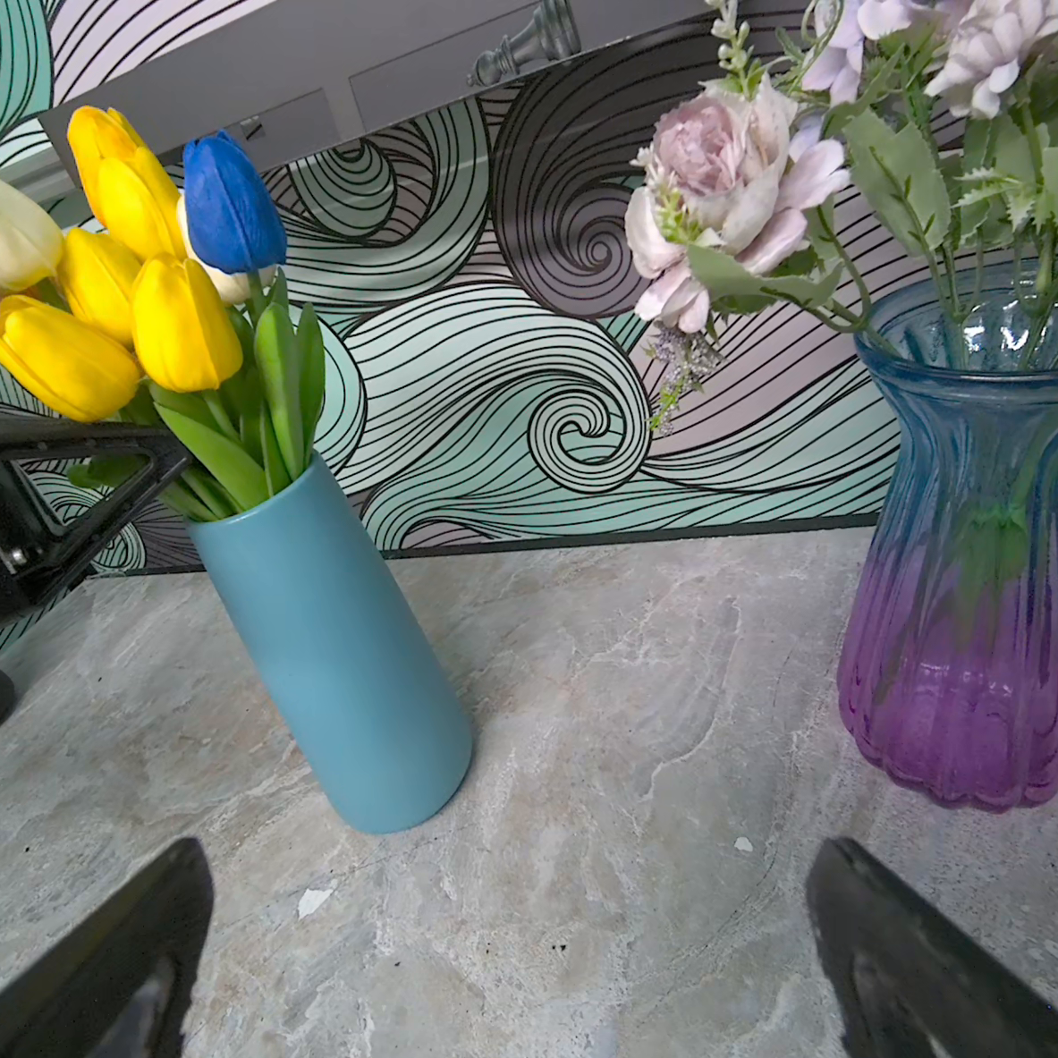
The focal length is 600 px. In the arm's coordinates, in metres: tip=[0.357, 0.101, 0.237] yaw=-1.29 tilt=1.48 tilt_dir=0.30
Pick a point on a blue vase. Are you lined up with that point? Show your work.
Blue vase: pixel (316, 605)
Going straight down, the gripper lands: below the image
Offset right in the image ≈ -0.107 m
Offset up in the image ≈ 0.168 m
Image right, in the arm's axes = (cos(yaw), sin(yaw)) = (cos(-1.29), sin(-1.29)) = (0.277, -0.961)
Image up, in the arm's axes = (-sin(yaw), cos(yaw)) = (0.961, 0.277)
Move = offset right * image right + offset up * image up = -0.107 * (0.277, -0.961) + 0.168 * (0.961, 0.277) = (0.132, 0.149) m
Target = tip + move = (0.357, 0.101) + (0.132, 0.149) = (0.489, 0.250) m
Distance to move = sqrt(0.132^2 + 0.149^2) = 0.199 m
Lined up (within 0.02 m)? 0.199 >= 0.02, so no
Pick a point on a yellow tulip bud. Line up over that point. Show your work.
Yellow tulip bud: pixel (101, 266)
Going straight down, the gripper lands: below the image
Offset right in the image ≈ -0.129 m
Offset up in the image ≈ 0.177 m
Image right, in the arm's axes = (cos(yaw), sin(yaw)) = (cos(-1.29), sin(-1.29)) = (0.277, -0.961)
Image up, in the arm's axes = (-sin(yaw), cos(yaw)) = (0.961, 0.277)
Move = offset right * image right + offset up * image up = -0.129 * (0.277, -0.961) + 0.177 * (0.961, 0.277) = (0.134, 0.173) m
Target = tip + move = (0.357, 0.101) + (0.134, 0.173) = (0.491, 0.274) m
Distance to move = sqrt(0.134^2 + 0.173^2) = 0.219 m
Lined up before moving (within 0.02 m)? 0.219 >= 0.02, so no
